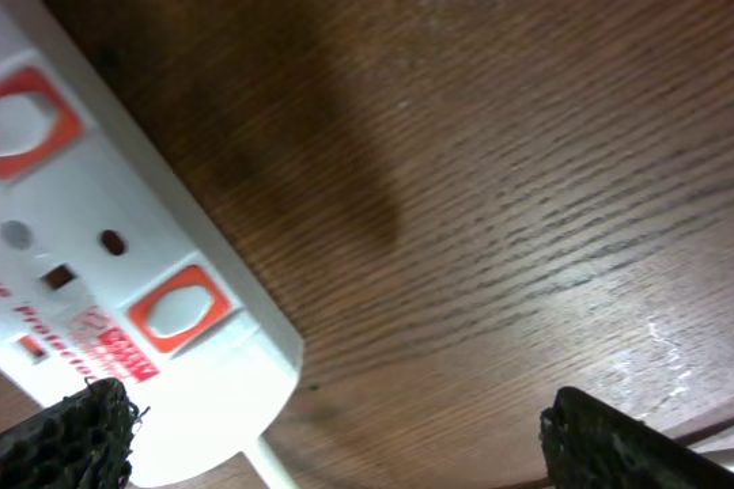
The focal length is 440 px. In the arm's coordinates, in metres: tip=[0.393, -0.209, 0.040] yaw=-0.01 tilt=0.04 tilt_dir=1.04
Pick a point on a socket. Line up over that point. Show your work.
Socket: at (90, 232)
Going straight down, the gripper lands at: (339, 296)
Offset right in the image ≈ -0.058 m
Offset up in the image ≈ 0.030 m
Image right, in the arm's axes = (cos(yaw), sin(yaw)) = (cos(-0.01), sin(-0.01)) = (1.000, -0.010)
Image up, in the arm's axes = (-sin(yaw), cos(yaw)) = (0.010, 1.000)
Move = offset right × image right + offset up × image up = -0.058 × (1.000, -0.010) + 0.030 × (0.010, 1.000) = (-0.058, 0.031) m
New position = tip + move = (0.393, -0.209) + (-0.058, 0.031) = (0.335, -0.178) m
Distance to move = √((-0.058)² + 0.031²) = 0.066 m
Lined up to begin with (within 0.02 m)? 0.066 ≥ 0.02, so no
